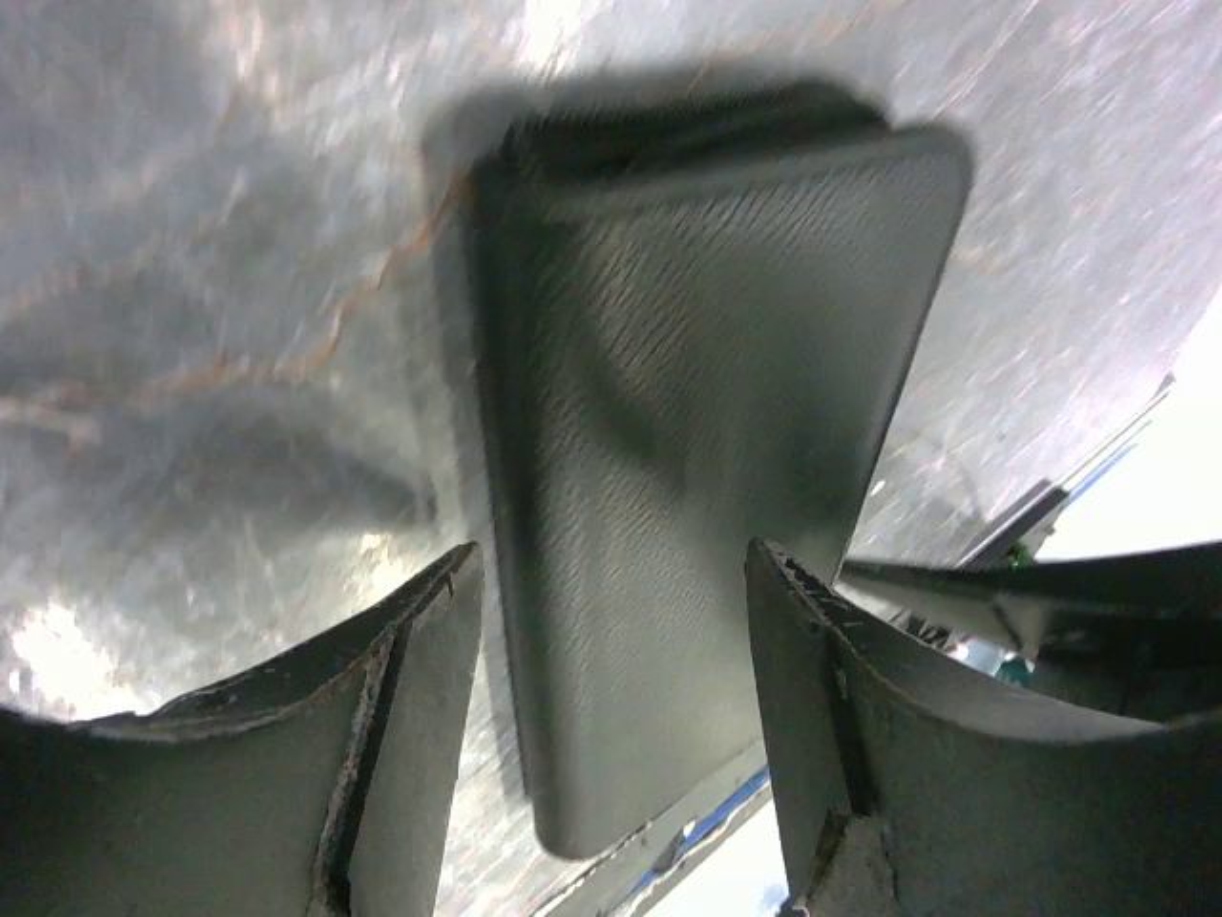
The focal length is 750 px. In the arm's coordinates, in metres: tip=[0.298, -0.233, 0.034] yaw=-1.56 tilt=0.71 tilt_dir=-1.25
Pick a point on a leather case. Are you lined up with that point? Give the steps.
Leather case: at (711, 272)
Going straight down, the gripper lands at: (590, 534)
Offset right in the image: about 0.028 m
Offset up in the image: about 0.050 m
Image right, in the arm's axes = (cos(yaw), sin(yaw)) = (cos(-1.56), sin(-1.56)) = (0.011, -1.000)
Image up, in the arm's axes = (-sin(yaw), cos(yaw)) = (1.000, 0.011)
Move = offset right * image right + offset up * image up = 0.028 * (0.011, -1.000) + 0.050 * (1.000, 0.011) = (0.050, -0.027) m
New position = tip + move = (0.298, -0.233) + (0.050, -0.027) = (0.348, -0.260) m
Length of the move = sqrt(0.050^2 + (-0.027)^2) = 0.057 m
Lined up (within 0.02 m)? 0.057 >= 0.02, so no
